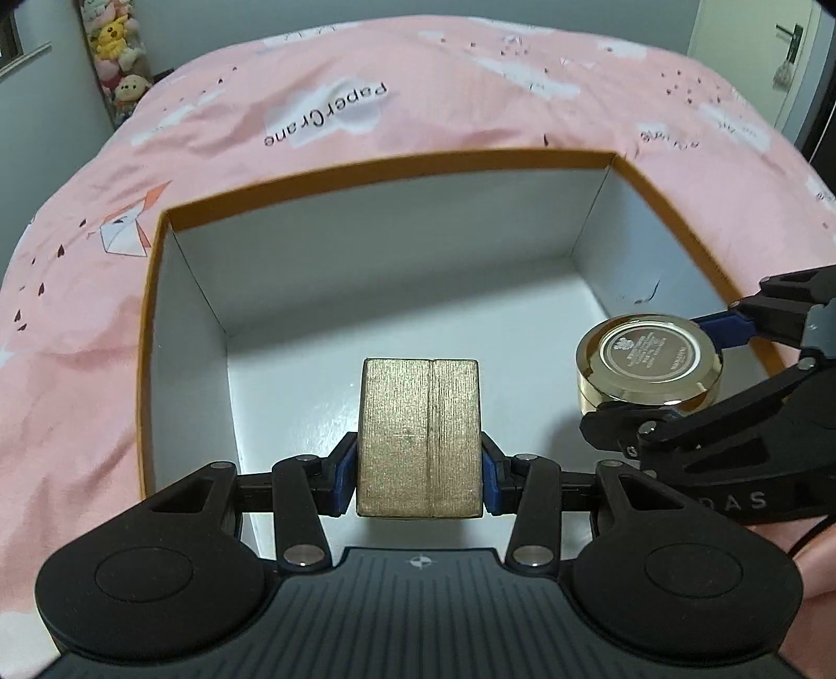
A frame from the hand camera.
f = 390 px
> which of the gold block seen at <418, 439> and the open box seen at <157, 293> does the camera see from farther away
The open box
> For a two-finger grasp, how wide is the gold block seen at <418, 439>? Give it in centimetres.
4.0 cm
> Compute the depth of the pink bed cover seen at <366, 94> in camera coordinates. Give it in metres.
0.408 m
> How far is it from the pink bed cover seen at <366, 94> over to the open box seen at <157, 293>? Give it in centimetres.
39.3 cm
